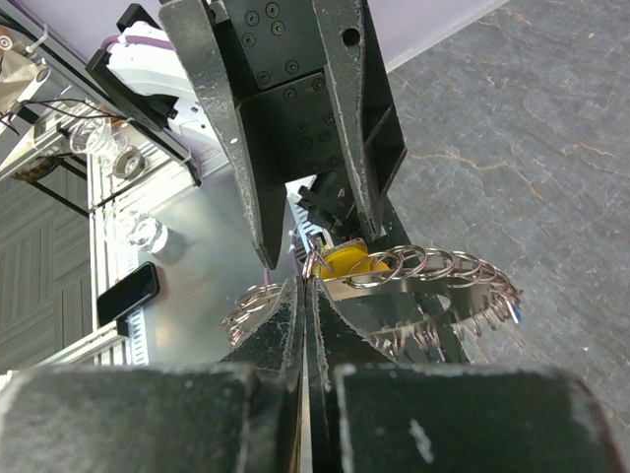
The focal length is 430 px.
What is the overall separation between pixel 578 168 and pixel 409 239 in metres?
0.24

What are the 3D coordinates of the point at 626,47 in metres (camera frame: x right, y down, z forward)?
(0.445, -0.269, 0.604)

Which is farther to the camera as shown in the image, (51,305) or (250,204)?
(51,305)

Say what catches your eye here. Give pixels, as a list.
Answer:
- keyring (432, 297)

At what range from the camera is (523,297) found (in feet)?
1.76

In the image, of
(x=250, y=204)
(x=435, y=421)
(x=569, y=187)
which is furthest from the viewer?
(x=569, y=187)

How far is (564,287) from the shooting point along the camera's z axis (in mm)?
520

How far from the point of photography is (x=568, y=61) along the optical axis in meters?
0.63

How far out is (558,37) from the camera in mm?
655

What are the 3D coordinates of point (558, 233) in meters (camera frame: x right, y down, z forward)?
(0.315, -0.004, 0.547)

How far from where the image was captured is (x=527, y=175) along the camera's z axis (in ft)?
1.94

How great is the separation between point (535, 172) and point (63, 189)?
251.8cm

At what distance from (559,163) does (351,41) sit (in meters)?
0.52

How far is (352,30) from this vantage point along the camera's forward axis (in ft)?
0.57

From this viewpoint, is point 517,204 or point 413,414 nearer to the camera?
point 413,414

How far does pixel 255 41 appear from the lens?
0.639 ft

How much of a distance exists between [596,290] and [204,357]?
22.32 inches

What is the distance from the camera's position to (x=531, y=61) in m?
0.66
